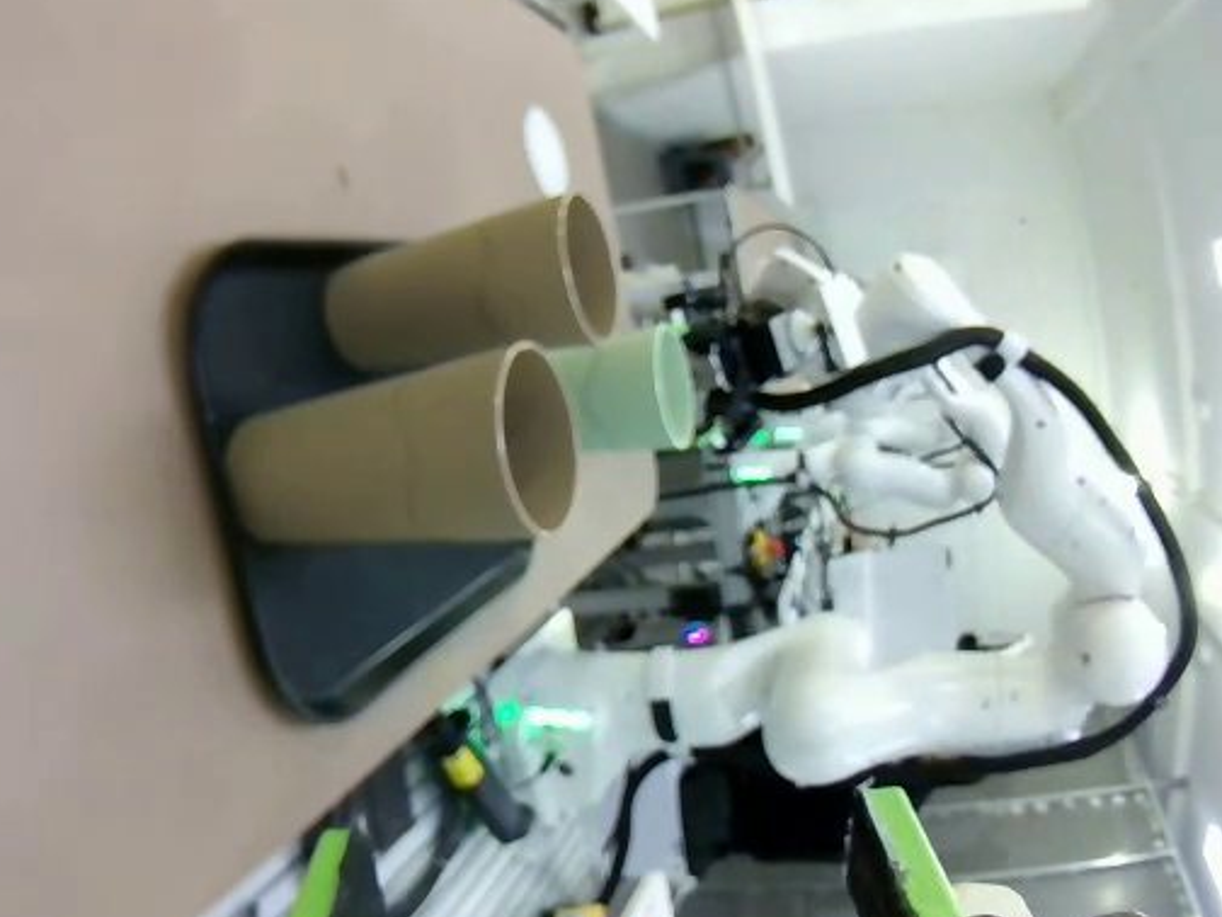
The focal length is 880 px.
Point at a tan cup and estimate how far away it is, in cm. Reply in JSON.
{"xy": [524, 275], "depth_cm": 43.7}
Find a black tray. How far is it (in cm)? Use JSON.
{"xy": [340, 614], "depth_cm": 49.5}
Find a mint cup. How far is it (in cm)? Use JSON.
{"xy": [626, 384], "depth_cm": 56.5}
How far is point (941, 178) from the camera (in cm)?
441.8
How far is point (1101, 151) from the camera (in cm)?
385.9
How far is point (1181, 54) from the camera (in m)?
2.73
